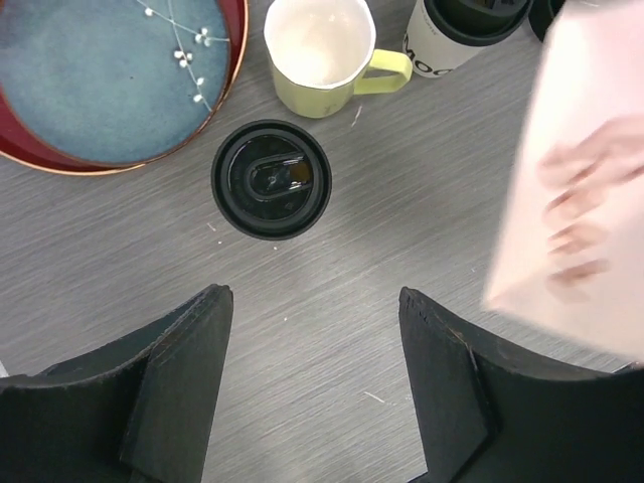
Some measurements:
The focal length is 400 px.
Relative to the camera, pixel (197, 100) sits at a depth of 0.369 m.
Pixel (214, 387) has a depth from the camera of 0.124 m.
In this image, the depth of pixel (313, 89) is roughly 0.292 m.
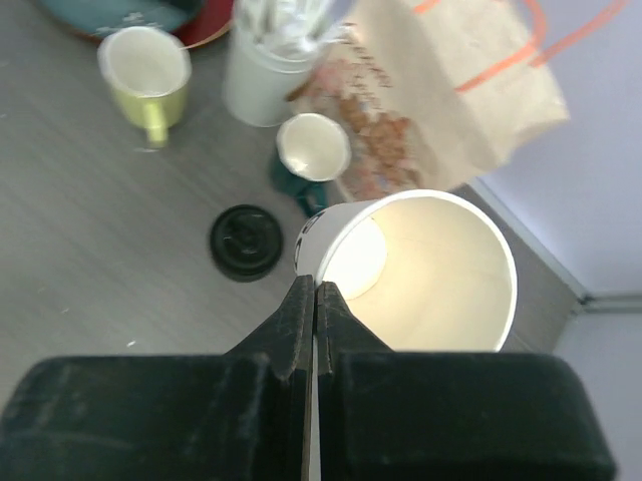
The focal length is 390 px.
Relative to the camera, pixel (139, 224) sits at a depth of 0.481 m.
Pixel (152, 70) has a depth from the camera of 0.432 m.
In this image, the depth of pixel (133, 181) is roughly 0.487 m.
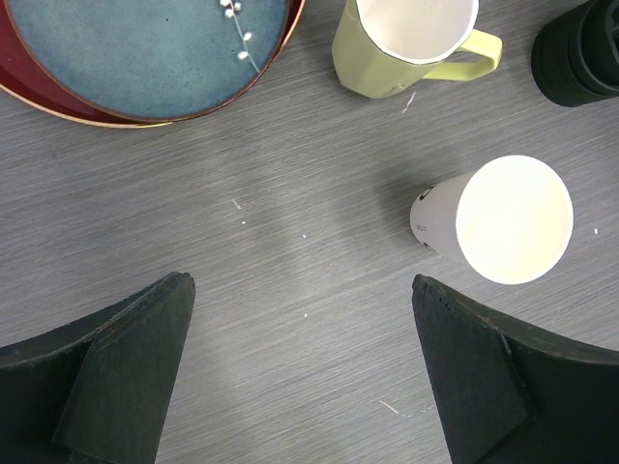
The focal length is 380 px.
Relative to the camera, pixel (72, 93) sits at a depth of 0.281 m.
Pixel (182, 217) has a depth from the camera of 0.330 m.
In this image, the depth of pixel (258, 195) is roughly 0.339 m.
